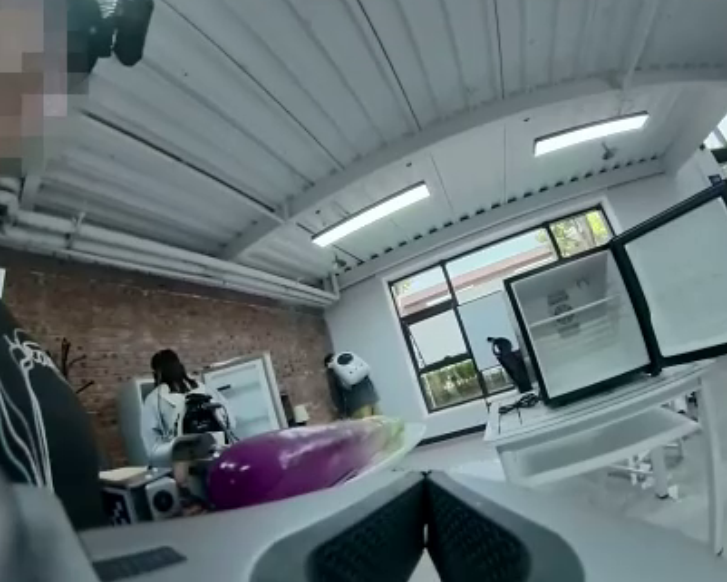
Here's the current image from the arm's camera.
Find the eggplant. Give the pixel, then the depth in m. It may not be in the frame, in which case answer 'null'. (289, 457), 0.14 metres
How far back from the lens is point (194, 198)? 2.30 metres
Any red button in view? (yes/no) no
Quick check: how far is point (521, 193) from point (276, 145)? 3.03 metres
